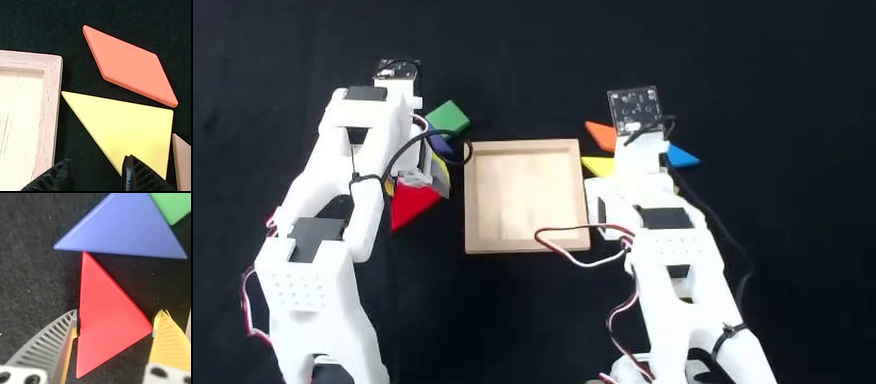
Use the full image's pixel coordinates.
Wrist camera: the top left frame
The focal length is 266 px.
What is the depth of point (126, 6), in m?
0.18
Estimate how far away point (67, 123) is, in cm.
16.7
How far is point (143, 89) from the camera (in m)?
0.17
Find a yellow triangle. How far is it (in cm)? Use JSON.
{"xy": [130, 133], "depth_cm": 16.0}
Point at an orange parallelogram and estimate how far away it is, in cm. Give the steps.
Pixel: (129, 65)
Edge pixels: (121, 86), (137, 47)
Span in pixels = sqrt((137 - 121)^2 + (86 - 47)^2) = 42 px
Physical span: about 2.7 cm
Distance = focal length * physical span / span in pixels = 266 * 2.7 / 42 = 17.1 cm
